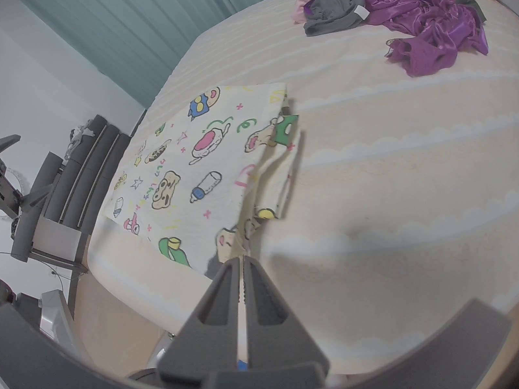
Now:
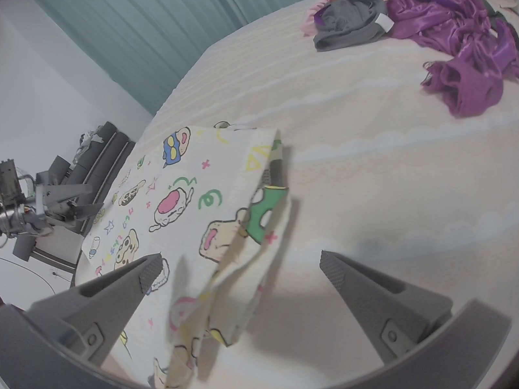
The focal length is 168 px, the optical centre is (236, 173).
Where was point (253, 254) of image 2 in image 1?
[282, 152]
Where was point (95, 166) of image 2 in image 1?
[88, 159]
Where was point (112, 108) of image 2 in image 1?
[102, 102]
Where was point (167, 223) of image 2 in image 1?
[208, 153]
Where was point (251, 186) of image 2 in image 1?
[276, 110]
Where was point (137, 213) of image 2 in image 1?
[171, 160]
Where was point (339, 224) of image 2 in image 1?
[333, 138]
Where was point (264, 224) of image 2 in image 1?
[287, 132]
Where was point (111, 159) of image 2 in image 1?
[104, 151]
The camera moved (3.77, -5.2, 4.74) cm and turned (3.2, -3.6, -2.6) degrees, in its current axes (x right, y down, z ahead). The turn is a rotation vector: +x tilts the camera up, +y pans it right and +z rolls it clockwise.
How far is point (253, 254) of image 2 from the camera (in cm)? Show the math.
In image 1: (282, 152)
Lens distortion: too large to triangulate
Depth by eye ≈ 8.5 cm
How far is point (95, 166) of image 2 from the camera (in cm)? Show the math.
In image 1: (88, 159)
Lens distortion: too large to triangulate
Depth by eye ≈ 137.1 cm
